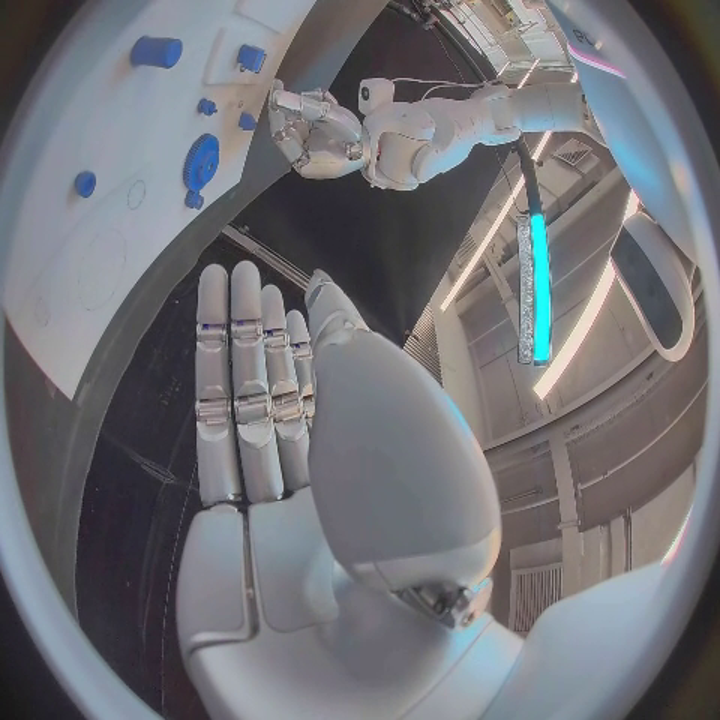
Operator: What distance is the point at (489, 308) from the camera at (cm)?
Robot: 266.6 cm
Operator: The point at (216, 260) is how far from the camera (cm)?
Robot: 68.7 cm
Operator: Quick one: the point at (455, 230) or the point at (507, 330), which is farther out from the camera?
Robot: the point at (507, 330)
